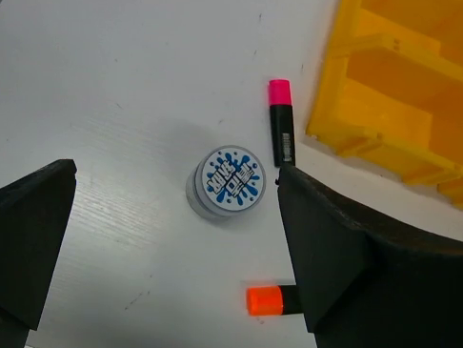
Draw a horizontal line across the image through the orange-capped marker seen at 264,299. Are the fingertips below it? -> No.
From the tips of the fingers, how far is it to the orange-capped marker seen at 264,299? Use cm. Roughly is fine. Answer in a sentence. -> The straight-line distance between the gripper tips and the orange-capped marker seen at 264,299 is 28 centimeters.
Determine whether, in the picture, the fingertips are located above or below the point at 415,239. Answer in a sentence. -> The fingertips appear above the point at 415,239 in the picture.
